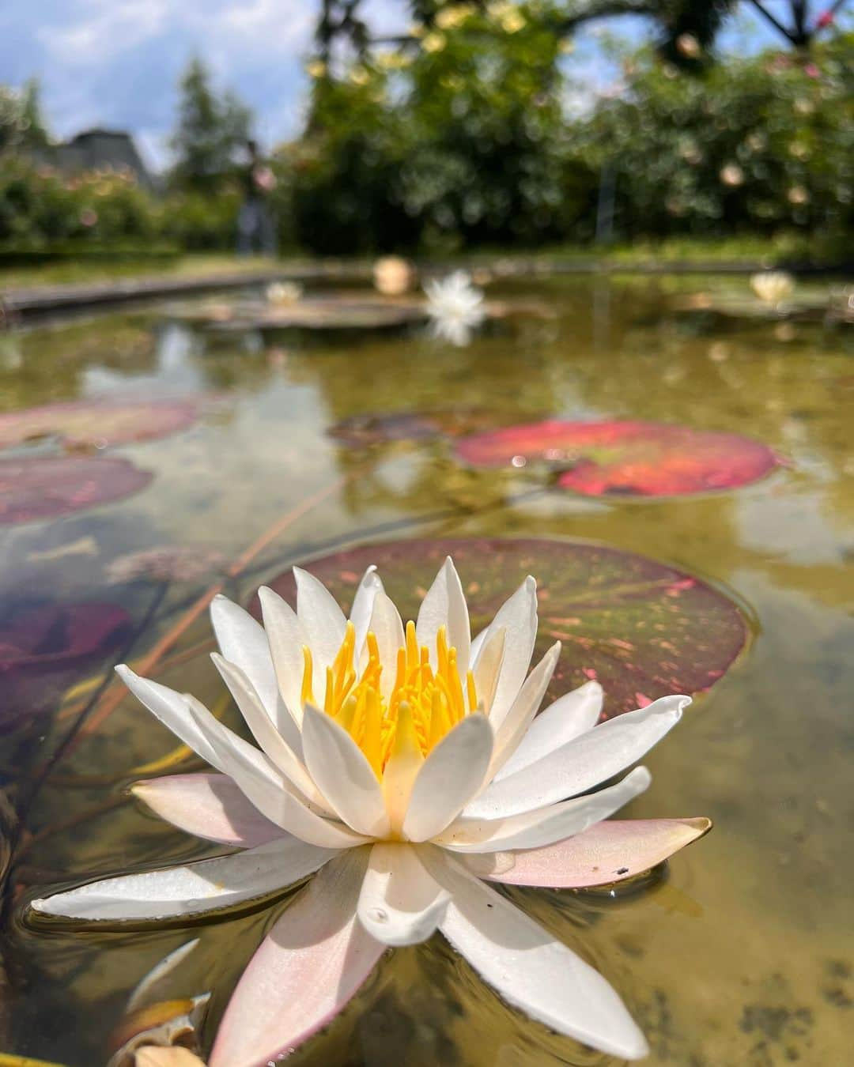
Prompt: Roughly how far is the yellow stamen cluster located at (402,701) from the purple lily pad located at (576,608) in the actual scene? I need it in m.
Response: Roughly 0.102 metres.

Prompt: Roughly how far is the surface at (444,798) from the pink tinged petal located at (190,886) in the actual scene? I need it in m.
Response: Roughly 0.050 metres.

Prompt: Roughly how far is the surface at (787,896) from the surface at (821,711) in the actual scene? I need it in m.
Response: Roughly 0.059 metres.

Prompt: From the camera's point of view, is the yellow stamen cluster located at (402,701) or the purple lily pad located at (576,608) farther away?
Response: The purple lily pad.

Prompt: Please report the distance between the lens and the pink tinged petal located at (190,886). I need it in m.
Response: Roughly 0.201 metres.

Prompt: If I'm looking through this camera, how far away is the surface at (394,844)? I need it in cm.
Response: Roughly 20.9 centimetres.

